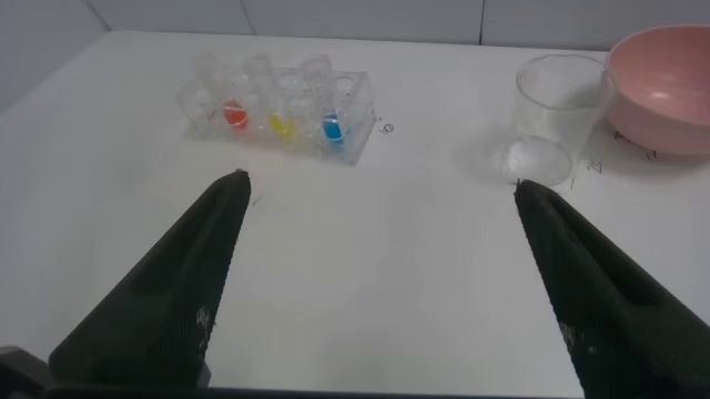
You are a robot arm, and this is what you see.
Query: Distance, the red tube at pixel column 234, row 111 to point column 453, row 211? A rough figure will do.
Result: Best guess: 305 mm.
Query: Is the red tube at pixel column 234, row 111 farther from the camera than point column 131, row 72, or is it the other way around?
Result: Point column 131, row 72 is more distant.
Query: From where this photo was taken, how far away is point column 438, row 380? A rough figure will do.
Result: It's 287 mm away.
Query: Any idea how far point column 438, row 380 is from point column 383, row 82? A rough figure will do.
Result: Roughly 389 mm.
Query: Camera-to-point column 337, row 112 range? A rough figure will do.
Result: Roughly 397 mm from the viewpoint.
Query: What's the spatial distance between point column 131, row 72 and point column 543, row 246? A rough figure will do.
Result: It's about 779 mm.
Query: How far is it from point column 337, row 112 over to point column 581, row 178? A rough figure will do.
Result: Close to 264 mm.
